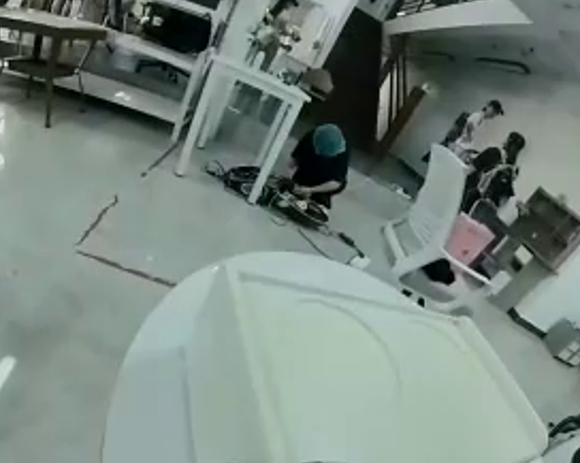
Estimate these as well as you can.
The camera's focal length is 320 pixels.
Seen from the camera, the point at (x=508, y=286) lies at a depth of 322 cm.
Measured point to point, the point at (x=508, y=286) and the point at (x=333, y=137) are 261 cm apart.
The image puts the point at (x=299, y=188) at a depth of 245 cm.
Between the point at (x=540, y=186) and the point at (x=305, y=240), the distance is 347 cm.
Between the point at (x=344, y=214) and the point at (x=216, y=222), the distance is 146 cm.
The point at (x=333, y=137) has a depth from the camera of 225 cm.
The camera sees the point at (x=305, y=240) at a depth of 215 cm.
Seen from the camera, the point at (x=540, y=186) lies at a depth of 366 cm.
